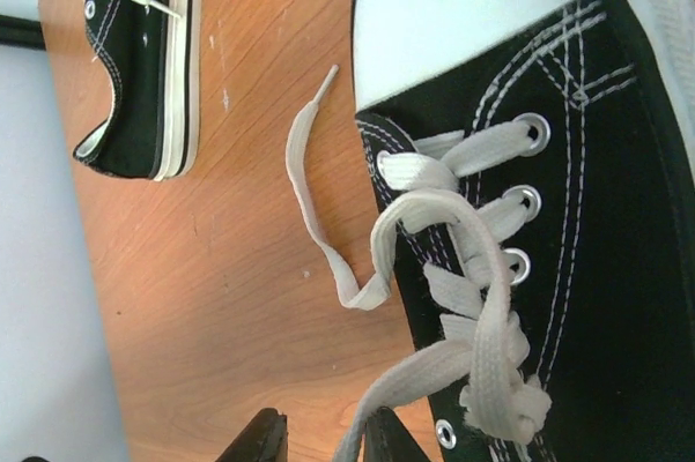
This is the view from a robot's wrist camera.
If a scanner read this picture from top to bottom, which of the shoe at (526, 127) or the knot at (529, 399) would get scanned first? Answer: The shoe.
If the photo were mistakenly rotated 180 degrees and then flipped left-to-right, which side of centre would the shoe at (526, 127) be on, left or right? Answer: Right.
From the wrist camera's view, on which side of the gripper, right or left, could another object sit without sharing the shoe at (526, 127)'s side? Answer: Left.
